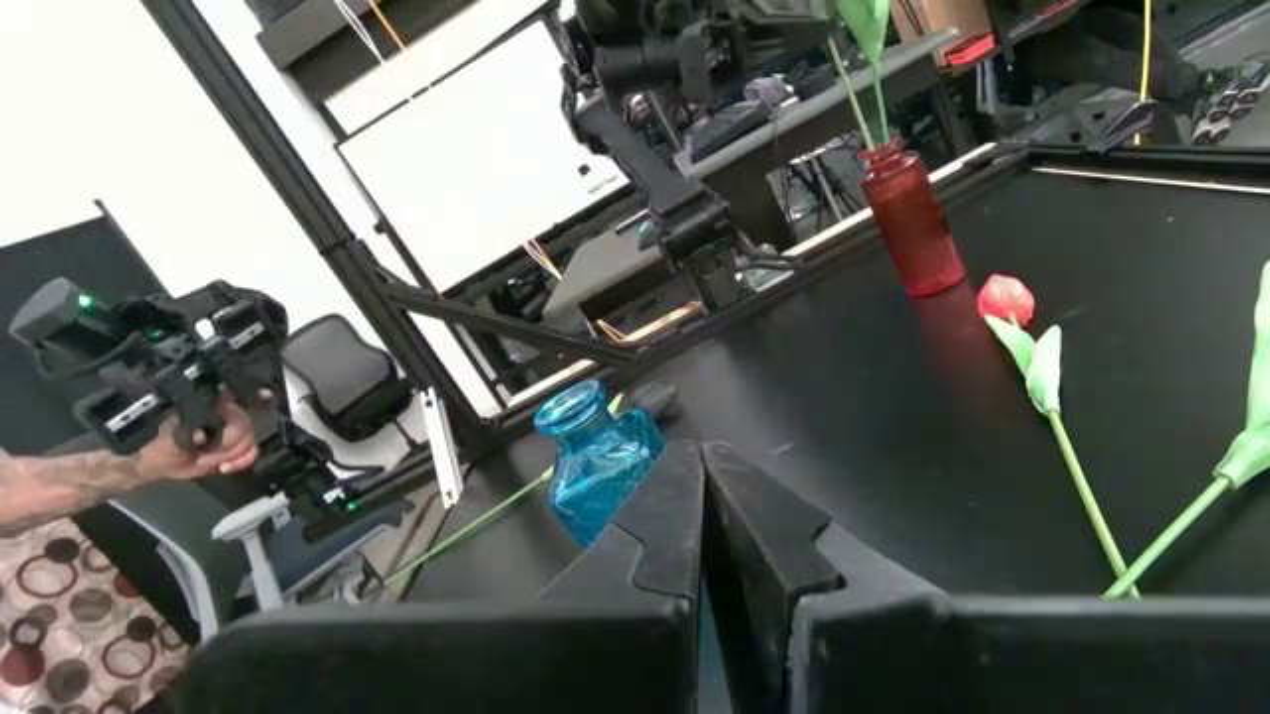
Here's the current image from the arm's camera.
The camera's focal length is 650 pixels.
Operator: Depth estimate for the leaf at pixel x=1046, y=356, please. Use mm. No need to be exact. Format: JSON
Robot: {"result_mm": 384}
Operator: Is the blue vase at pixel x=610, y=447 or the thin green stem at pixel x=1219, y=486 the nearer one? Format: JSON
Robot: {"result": "thin green stem"}
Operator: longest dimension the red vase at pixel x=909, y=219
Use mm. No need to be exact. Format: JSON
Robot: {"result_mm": 133}
